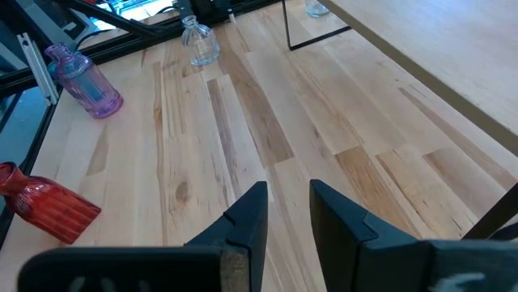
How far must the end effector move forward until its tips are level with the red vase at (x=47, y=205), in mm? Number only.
157
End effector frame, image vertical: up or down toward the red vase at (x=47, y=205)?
down
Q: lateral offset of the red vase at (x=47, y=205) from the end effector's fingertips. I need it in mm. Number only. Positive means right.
-257
